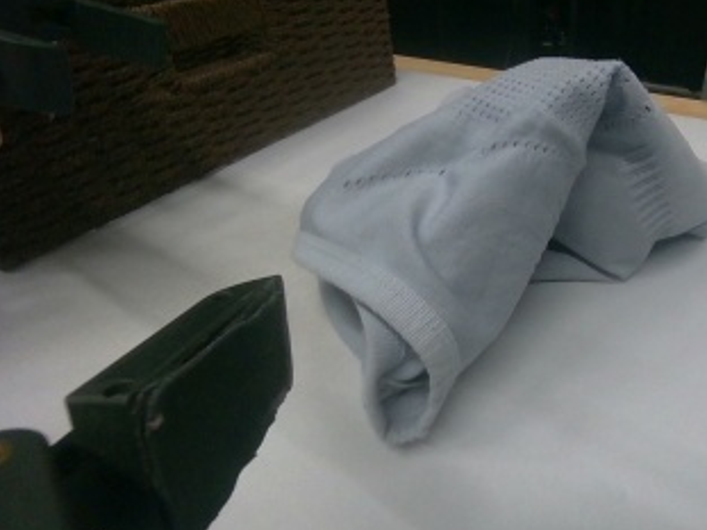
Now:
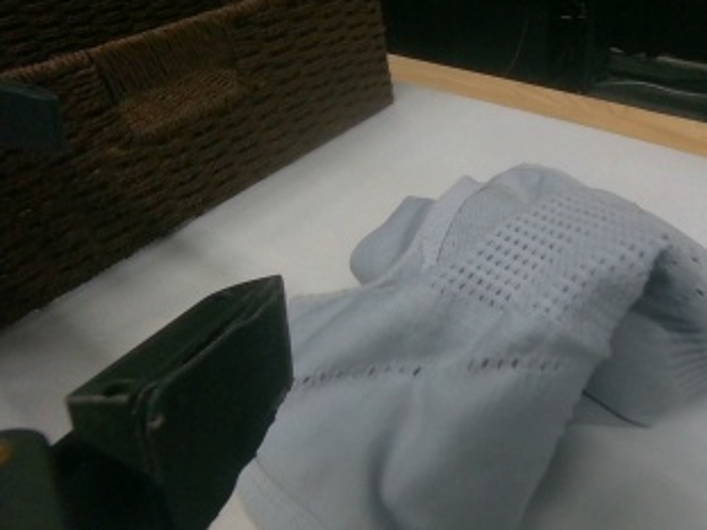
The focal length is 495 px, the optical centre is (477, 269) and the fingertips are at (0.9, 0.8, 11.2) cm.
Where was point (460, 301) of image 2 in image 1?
[473, 120]
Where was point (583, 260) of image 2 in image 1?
[562, 77]
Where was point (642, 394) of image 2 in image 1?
[614, 235]
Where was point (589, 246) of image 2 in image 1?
[566, 71]
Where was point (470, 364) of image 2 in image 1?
[483, 150]
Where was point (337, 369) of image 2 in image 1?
[382, 172]
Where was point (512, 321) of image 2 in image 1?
[512, 118]
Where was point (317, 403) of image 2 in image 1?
[366, 196]
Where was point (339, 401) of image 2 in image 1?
[383, 193]
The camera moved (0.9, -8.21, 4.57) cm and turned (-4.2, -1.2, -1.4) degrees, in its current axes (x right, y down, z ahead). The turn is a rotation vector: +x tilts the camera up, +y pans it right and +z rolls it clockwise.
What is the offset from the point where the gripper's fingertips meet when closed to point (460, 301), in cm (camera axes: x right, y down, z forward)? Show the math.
Same point in image 1: (473, 120)
Lens distortion: small
With the camera's turn undone = (473, 120) rotated by (4.2, 1.2, 1.4) degrees = (488, 80)
Parallax in y = 80 − 301 = -221 px
Pixels from centre = 80 − 269 = -189 px
Depth = (focal length × move down − pixels from centre × move ahead) ÷ parallax = (495 × (-8.21) − (-189) × 4.57) ÷ (-221) = (-4063.95 − (-863.73)) ÷ (-221) = -3200.22 ÷ (-221) = 14.5 cm
Right of the camera = (x − centre x) × depth ÷ focal length = (460 − 477) × 14.5 ÷ 495 = -0.5 cm
Down from the camera = (y − centre y) × depth ÷ focal length = (301 − 269) × 14.5 ÷ 495 = 0.9 cm
Offset = (right, down, depth) − fingertips = (-0.5, 0.9, 14.5) − (0.9, 0.8, 11.2) = (-1.4, 0.1, 3.3) cm
Is that point where the fingertips would close? no
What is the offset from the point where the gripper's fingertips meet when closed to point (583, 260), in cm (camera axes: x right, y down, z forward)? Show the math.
Same point in image 1: (562, 77)
Lens distortion: small
With the camera's turn undone = (562, 77) rotated by (4.2, 1.2, 1.4) degrees = (581, 35)
Parallax in y = 35 − 260 = -225 px
Pixels from centre = 35 − 269 = -234 px
Depth = (focal length × move down − pixels from centre × move ahead) ÷ parallax = (495 × (-8.21) − (-234) × 4.57) ÷ (-225) = (-4063.95 − (-1069.38)) ÷ (-225) = -2994.57 ÷ (-225) = 13.3 cm
Right of the camera = (x − centre x) × depth ÷ focal length = (583 − 477) × 13.3 ÷ 495 = 2.8 cm
Down from the camera = (y − centre y) × depth ÷ focal length = (260 − 269) × 13.3 ÷ 495 = -0.2 cm
Offset = (right, down, depth) − fingertips = (2.8, -0.2, 13.3) − (0.9, 0.8, 11.2) = (1.9, -1.0, 2.1) cm
Is that point where the fingertips would close? no
